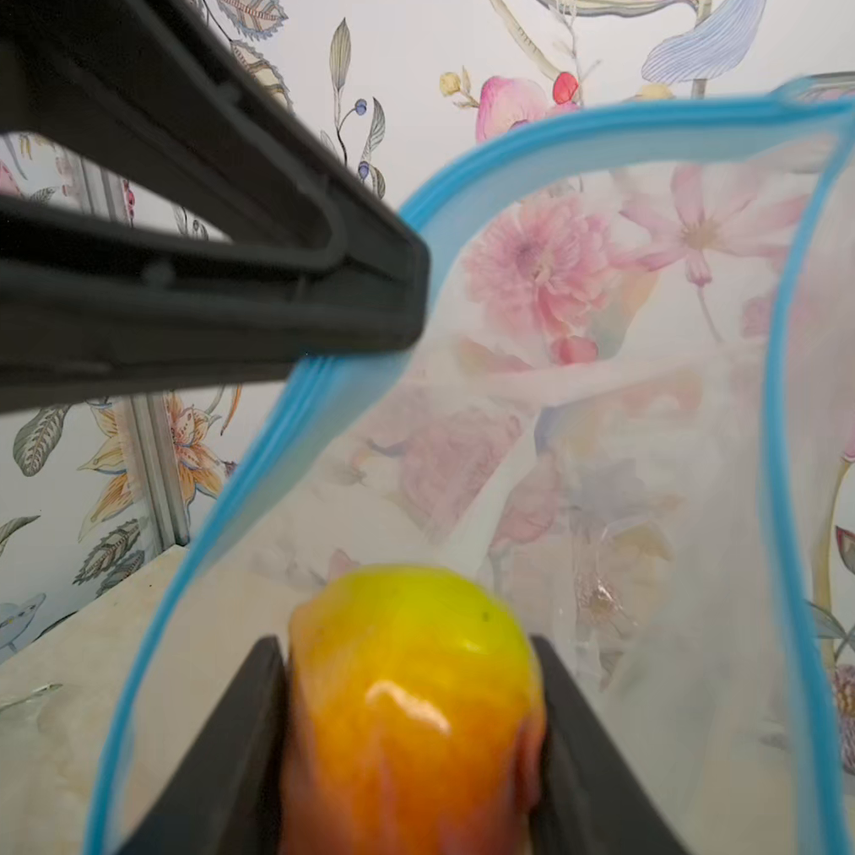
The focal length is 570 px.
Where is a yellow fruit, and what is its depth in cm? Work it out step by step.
Position in the image: (419, 700)
Opposite edges: (289, 723), (544, 725)
Size in pixels = √((544 − 289)² + (725 − 723)²) = 255 px
Real size ≈ 3.2 cm
Distance = focal length × real size / size in pixels = 570 × 3.2 / 255 = 7.2 cm
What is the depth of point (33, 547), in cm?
61.6
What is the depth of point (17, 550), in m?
0.604
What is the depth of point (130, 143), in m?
0.076
